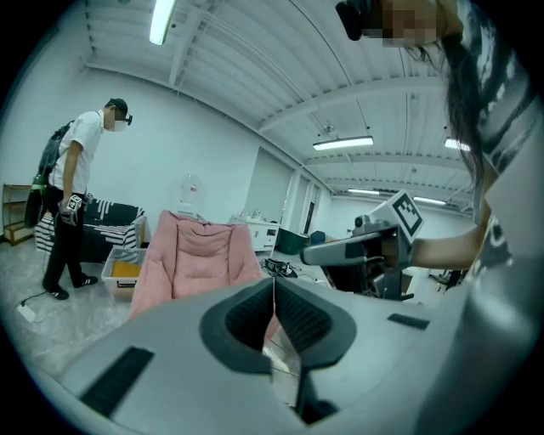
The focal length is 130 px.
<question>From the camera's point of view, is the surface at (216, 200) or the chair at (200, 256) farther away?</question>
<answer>surface at (216, 200)</answer>
